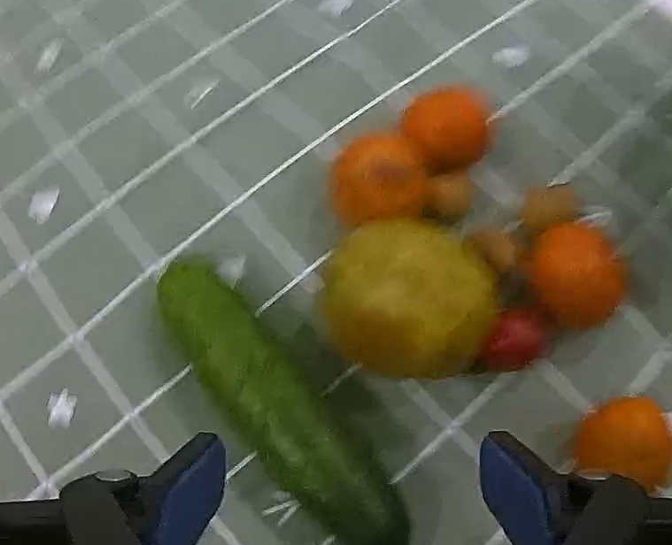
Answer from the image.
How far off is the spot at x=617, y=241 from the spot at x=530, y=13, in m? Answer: Approx. 0.155 m
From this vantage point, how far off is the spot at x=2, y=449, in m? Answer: Approx. 0.265 m
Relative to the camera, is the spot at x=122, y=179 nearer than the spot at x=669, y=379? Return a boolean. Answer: False
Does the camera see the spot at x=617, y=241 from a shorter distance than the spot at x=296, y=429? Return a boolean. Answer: False
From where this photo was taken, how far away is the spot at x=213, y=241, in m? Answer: Approx. 0.305 m
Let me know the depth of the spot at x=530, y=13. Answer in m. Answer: Approx. 0.364 m
